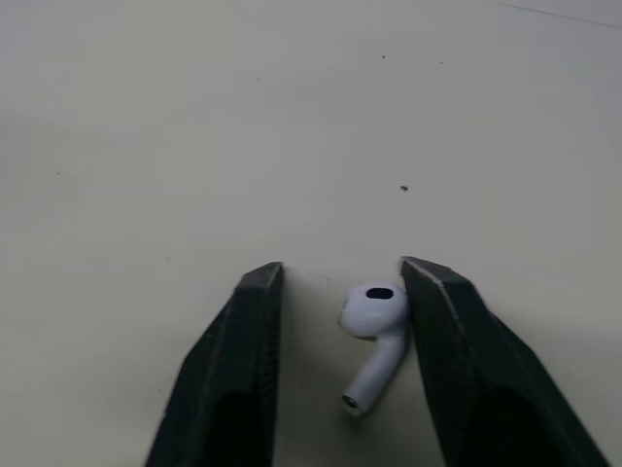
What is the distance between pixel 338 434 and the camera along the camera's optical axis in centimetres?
8.5

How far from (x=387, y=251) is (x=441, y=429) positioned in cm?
4.7

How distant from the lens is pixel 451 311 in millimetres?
68

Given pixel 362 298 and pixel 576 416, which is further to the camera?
pixel 362 298

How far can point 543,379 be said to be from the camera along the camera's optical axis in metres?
0.062

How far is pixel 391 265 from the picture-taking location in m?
0.103

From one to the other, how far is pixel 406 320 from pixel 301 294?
28 millimetres

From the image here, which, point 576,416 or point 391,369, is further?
point 391,369

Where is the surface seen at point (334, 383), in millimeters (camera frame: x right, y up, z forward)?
(6, -35, 90)

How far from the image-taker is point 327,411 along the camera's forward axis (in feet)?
0.287

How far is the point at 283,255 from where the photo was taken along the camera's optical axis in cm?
10.5

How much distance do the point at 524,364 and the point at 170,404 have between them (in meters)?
0.058

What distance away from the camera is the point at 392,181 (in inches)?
4.56

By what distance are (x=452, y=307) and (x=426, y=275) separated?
0.013 metres

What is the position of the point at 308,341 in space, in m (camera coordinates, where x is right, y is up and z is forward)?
(0.000, -0.026, 0.094)

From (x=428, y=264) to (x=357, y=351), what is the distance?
0.089 ft

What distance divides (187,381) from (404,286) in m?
0.055

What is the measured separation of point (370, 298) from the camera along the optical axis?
0.293 ft

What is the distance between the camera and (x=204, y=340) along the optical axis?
0.068 m

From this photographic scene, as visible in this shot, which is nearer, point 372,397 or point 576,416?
point 576,416

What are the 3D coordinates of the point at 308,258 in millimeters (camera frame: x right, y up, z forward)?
(-1, -6, 105)
